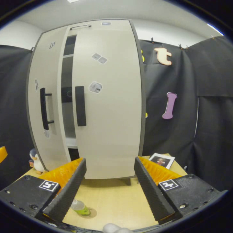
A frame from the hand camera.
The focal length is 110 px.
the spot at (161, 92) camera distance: 89.4 cm.
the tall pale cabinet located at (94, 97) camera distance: 34.0 cm.
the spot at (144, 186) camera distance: 8.9 cm.
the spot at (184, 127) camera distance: 94.5 cm.
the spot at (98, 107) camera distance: 35.0 cm.
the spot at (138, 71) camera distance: 34.7 cm.
